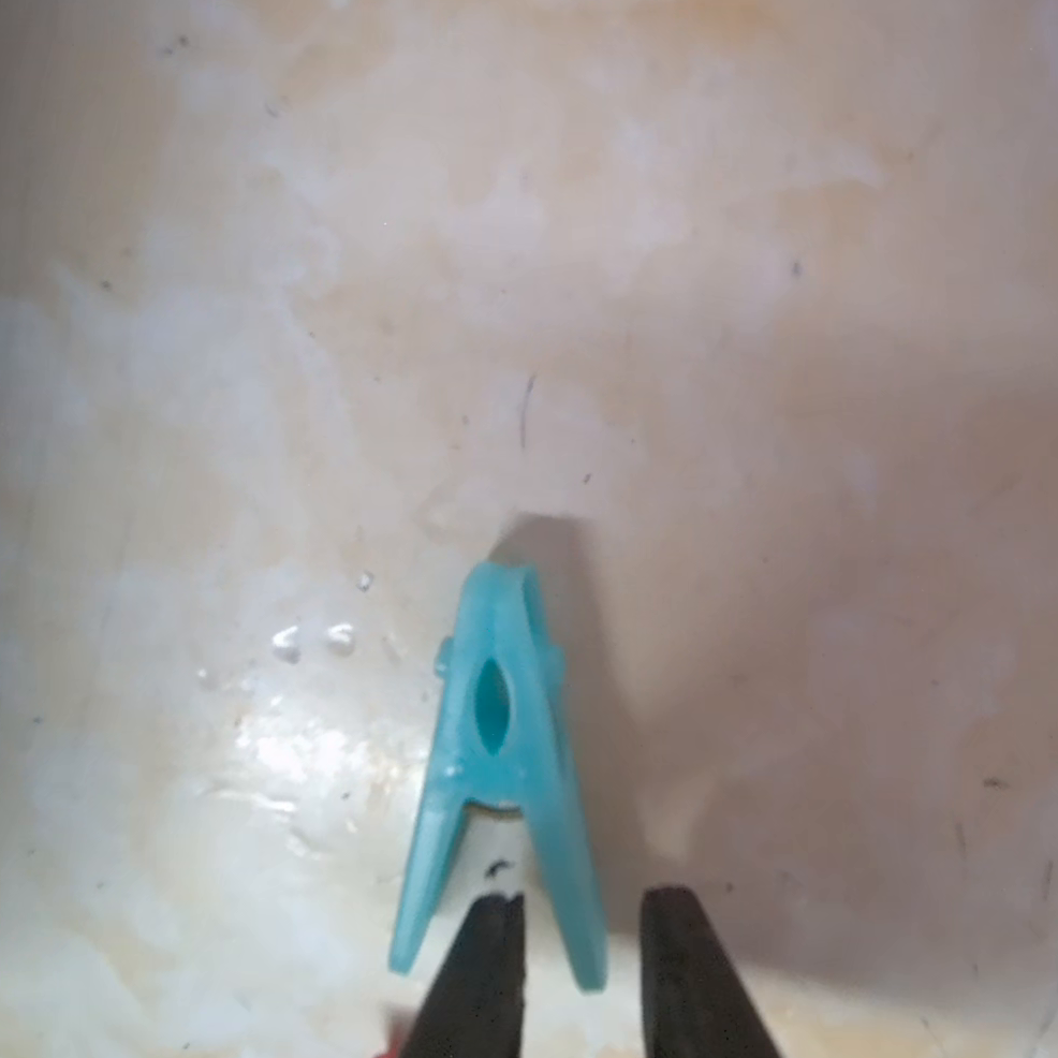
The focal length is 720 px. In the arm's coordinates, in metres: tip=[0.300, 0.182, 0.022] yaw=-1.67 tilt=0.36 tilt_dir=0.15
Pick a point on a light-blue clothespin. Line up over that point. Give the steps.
Light-blue clothespin: at (505, 757)
Spot straight below the gripper: (607, 931)
Error right in the picture: about -0.014 m
Error up in the picture: about 0.025 m
Picture right, in the arm's axes = (cos(yaw), sin(yaw)) = (cos(-1.67), sin(-1.67)) = (-0.099, -0.995)
Picture up, in the arm's axes = (-sin(yaw), cos(yaw)) = (0.995, -0.099)
Move = error right * picture right + error up * picture up = -0.014 * (-0.099, -0.995) + 0.025 * (0.995, -0.099) = (0.026, 0.011) m
Target = tip + move = (0.300, 0.182) + (0.026, 0.011) = (0.326, 0.193) m
Distance to move = sqrt(0.026^2 + 0.011^2) = 0.028 m
Lined up before the move (within 0.02 m)? 0.028 >= 0.02, so no
